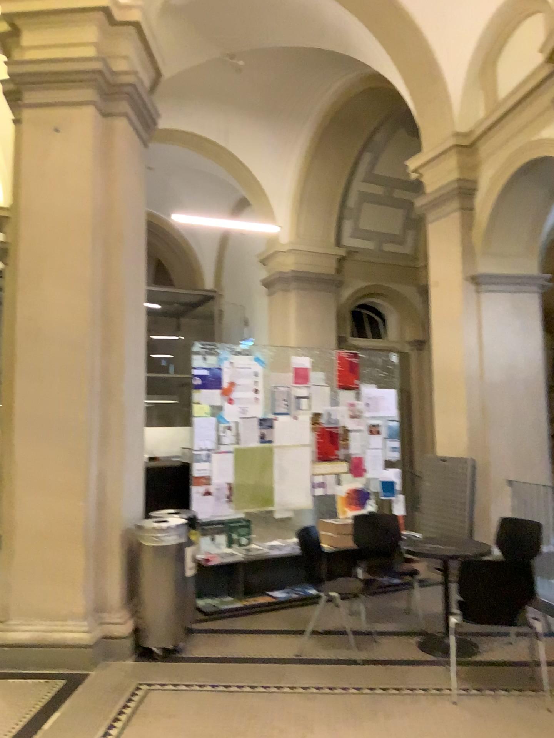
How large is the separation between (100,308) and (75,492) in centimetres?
133

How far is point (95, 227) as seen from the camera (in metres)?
4.48

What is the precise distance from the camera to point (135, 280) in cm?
488

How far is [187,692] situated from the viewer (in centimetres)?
369

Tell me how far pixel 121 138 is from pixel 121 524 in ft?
9.70

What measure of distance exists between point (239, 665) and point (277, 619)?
32.3 inches

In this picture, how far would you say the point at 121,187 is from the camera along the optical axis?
4738 millimetres

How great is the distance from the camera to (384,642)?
4.36 meters

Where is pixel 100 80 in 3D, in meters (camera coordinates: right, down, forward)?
(-1.32, -2.14, 4.59)

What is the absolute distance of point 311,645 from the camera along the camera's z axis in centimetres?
435

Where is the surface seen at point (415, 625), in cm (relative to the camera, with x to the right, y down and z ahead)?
(103, 195, 462)

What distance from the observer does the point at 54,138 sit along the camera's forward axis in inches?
178

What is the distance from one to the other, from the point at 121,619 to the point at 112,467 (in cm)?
109

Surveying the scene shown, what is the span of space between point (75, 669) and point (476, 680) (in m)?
2.57

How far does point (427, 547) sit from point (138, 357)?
103 inches

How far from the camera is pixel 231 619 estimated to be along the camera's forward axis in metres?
4.85

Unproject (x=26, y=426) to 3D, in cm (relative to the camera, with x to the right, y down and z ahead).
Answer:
(-177, 42, 432)

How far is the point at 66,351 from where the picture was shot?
4344 mm
